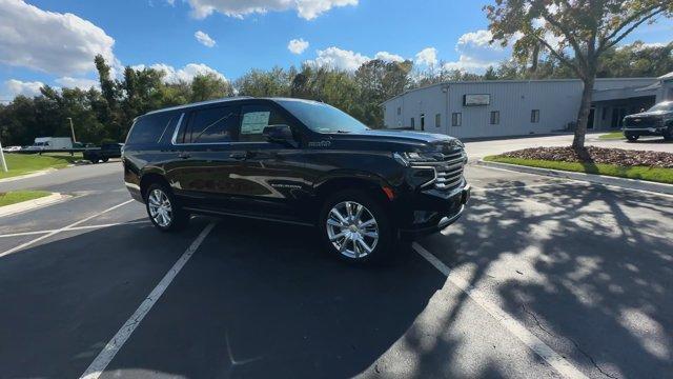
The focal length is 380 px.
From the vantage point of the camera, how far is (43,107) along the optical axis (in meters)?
71.0

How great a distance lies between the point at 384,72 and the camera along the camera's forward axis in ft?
222

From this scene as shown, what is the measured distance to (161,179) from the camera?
640 cm

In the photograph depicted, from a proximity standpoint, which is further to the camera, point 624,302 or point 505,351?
point 624,302

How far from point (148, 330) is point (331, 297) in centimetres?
168

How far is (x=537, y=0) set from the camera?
498 inches

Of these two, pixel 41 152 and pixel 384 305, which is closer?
pixel 384 305

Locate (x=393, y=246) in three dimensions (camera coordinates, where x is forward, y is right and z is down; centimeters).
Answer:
(434, 66, 66)

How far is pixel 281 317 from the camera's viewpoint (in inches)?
135

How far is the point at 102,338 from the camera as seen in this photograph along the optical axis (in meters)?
3.25

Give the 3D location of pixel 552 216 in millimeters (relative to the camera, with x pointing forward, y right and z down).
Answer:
(6289, 3607, 448)

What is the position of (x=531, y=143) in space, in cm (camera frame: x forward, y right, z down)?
(2267, 1174, -275)

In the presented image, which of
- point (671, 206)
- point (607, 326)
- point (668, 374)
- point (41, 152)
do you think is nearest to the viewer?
point (668, 374)

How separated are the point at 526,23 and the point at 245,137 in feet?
41.1

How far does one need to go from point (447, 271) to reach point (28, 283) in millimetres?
5028

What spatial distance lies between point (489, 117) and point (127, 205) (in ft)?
109

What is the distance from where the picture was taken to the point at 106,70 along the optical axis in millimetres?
49625

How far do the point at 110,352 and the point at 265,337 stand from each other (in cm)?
124

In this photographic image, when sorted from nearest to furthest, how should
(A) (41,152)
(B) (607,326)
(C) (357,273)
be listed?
(B) (607,326) < (C) (357,273) < (A) (41,152)

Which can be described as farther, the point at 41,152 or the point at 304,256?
the point at 41,152

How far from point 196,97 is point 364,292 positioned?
188 ft

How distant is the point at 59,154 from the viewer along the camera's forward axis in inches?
1895

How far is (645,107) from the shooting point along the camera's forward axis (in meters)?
36.3
